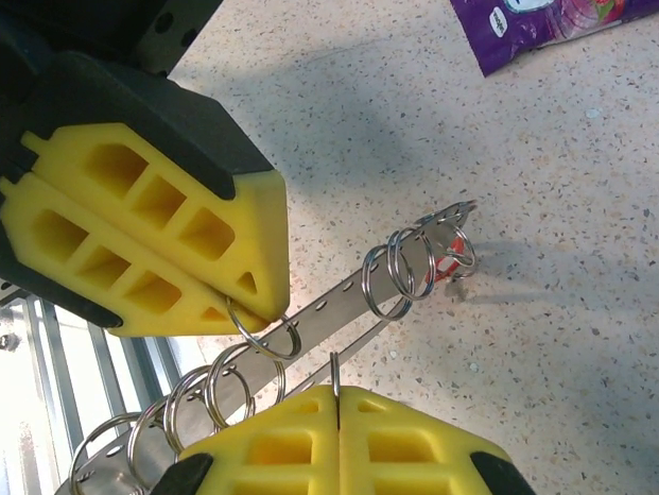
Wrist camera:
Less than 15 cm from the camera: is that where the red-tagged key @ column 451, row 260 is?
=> no
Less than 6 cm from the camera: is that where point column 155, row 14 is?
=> no
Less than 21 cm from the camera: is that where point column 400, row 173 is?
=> no
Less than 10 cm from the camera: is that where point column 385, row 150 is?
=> no
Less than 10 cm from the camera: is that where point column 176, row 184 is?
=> yes
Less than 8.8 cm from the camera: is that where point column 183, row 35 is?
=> no
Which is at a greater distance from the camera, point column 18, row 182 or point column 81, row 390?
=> point column 81, row 390
